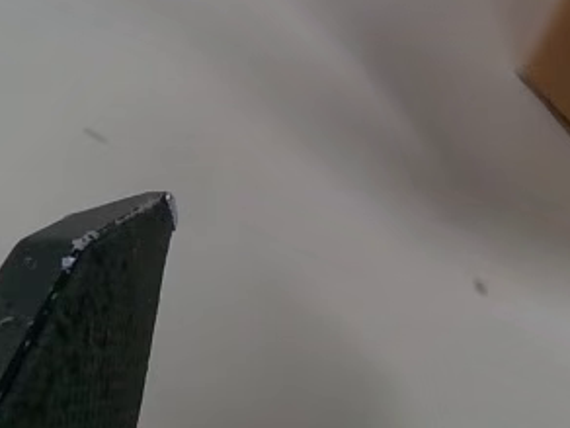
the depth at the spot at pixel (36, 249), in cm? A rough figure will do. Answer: 8 centimeters
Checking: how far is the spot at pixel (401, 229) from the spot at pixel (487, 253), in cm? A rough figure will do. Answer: 2 centimeters
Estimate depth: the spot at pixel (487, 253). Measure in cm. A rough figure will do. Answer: 15 centimeters
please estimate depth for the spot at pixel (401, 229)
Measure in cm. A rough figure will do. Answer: 15 centimeters
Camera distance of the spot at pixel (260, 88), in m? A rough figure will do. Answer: 0.17 meters
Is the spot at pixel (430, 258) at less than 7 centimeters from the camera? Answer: no
